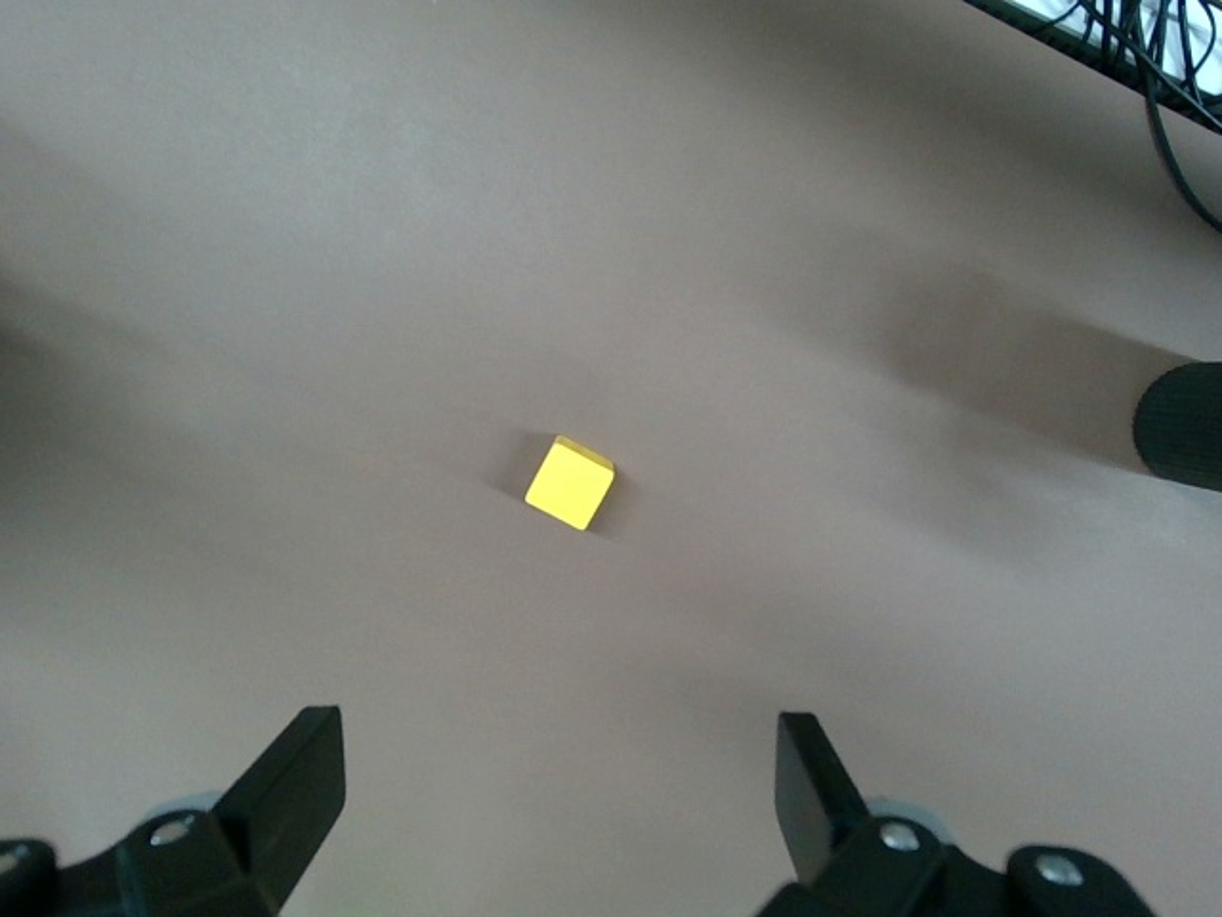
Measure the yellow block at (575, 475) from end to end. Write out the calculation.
Real size ≈ 5.4 cm
Opposite edges: (555, 516), (588, 450)
Apparent size = √((588 - 555)² + (516 - 450)²) = 74 px
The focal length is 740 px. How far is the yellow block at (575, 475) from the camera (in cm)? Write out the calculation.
Depth = focal length × real size / apparent size = 740 × 5.4 / 74 = 54.0 cm
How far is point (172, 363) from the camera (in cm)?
56.3
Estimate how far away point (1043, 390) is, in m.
0.569
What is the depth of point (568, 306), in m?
0.558
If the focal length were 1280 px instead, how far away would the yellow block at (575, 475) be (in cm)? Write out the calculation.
Depth = focal length × real size / apparent size = 1280 × 5.4 / 74 = 93.4 cm
